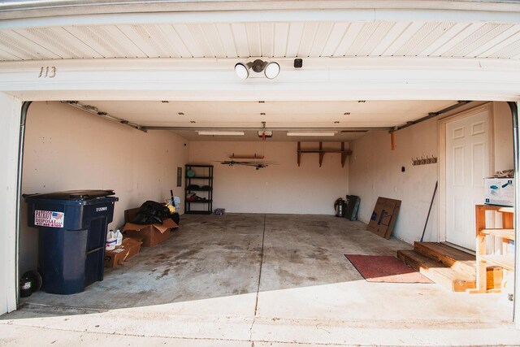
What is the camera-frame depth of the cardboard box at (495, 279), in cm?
276.6
